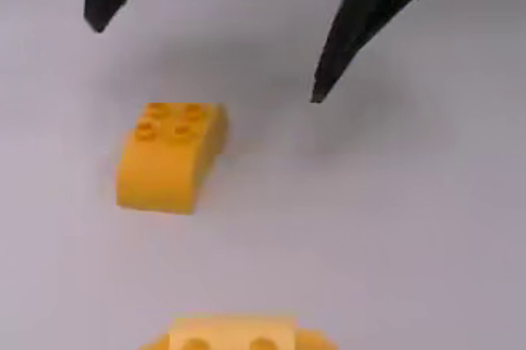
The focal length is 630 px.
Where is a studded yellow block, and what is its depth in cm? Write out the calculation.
Pixel: (177, 138)
Edges: (126, 149), (210, 163)
Size in the image = sqrt((210 - 126)**2 + (163 - 149)**2) = 85 px
Physical size ~ 3.4 cm
Distance from the camera = focal length * physical size / size in the image = 630 * 3.4 / 85 = 25.2 cm
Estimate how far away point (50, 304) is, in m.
0.223
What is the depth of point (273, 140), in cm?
28.2
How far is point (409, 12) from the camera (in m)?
0.364
